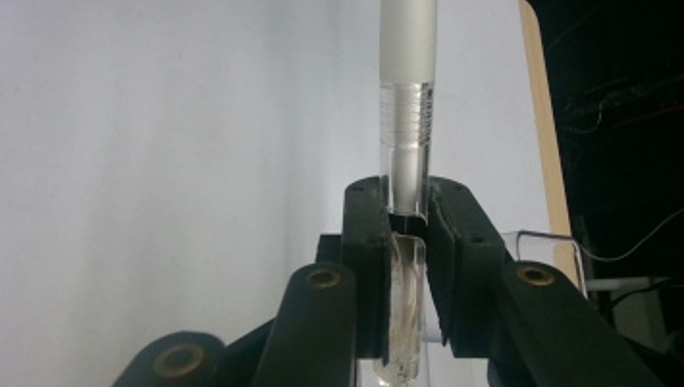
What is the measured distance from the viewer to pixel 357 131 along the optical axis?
25.7cm

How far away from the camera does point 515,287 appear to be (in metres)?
0.066

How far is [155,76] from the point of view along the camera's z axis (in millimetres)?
186

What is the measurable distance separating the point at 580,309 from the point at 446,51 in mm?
316

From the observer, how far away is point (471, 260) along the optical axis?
0.074 metres

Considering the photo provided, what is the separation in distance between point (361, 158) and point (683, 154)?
5.618 feet

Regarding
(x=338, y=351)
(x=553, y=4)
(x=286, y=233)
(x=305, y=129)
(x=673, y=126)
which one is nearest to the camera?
(x=338, y=351)

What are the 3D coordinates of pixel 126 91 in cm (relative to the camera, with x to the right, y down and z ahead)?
(-8.9, -4.2, 17.7)

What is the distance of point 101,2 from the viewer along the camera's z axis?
0.178m

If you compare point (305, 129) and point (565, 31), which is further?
point (565, 31)

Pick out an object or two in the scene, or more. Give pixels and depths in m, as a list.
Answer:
- pen (411, 45): 0.081 m

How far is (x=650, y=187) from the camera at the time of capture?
148.9cm

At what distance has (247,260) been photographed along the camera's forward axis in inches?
7.70

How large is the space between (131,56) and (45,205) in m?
0.070

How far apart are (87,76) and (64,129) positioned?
0.024 metres

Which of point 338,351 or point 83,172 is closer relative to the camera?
point 338,351

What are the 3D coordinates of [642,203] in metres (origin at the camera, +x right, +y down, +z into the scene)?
(1.119, 0.036, 1.489)

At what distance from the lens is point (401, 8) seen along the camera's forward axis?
7.9cm
